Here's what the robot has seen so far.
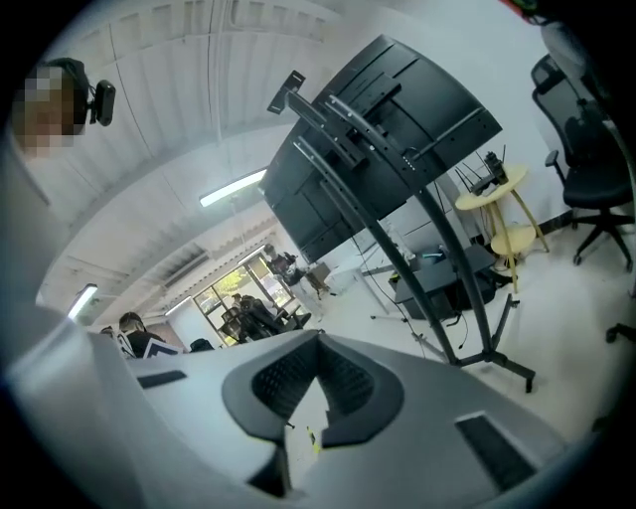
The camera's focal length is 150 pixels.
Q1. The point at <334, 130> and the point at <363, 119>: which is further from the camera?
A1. The point at <334, 130>

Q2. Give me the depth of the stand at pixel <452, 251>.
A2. 16.9 inches

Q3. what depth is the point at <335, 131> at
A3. 20.4 inches

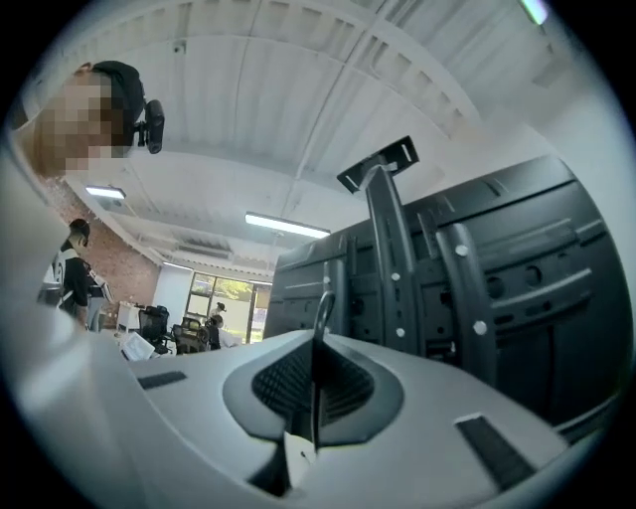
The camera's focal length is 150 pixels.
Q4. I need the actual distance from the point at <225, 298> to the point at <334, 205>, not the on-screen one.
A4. 215.8 inches

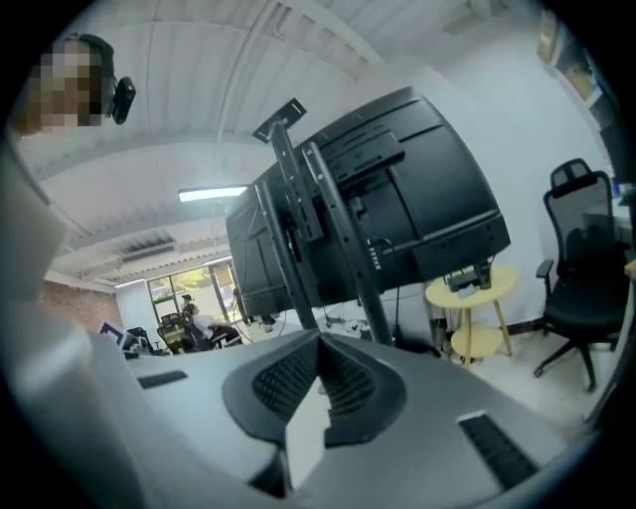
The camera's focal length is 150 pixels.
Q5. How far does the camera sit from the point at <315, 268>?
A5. 20.7 inches

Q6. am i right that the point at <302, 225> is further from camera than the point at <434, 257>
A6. Yes

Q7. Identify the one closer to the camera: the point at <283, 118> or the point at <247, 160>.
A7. The point at <283, 118>

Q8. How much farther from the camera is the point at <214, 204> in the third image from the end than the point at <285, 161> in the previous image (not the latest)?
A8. 37.7 inches

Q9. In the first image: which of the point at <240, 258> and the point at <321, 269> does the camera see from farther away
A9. The point at <240, 258>

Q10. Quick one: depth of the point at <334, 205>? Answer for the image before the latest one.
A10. 88.8 inches

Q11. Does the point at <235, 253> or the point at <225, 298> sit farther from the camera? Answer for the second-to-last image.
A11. The point at <225, 298>

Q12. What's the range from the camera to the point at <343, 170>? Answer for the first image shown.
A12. 24.5 inches

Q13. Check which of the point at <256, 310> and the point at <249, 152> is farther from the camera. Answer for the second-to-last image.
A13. The point at <256, 310>

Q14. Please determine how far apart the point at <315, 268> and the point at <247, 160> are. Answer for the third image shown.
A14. 91.8 inches

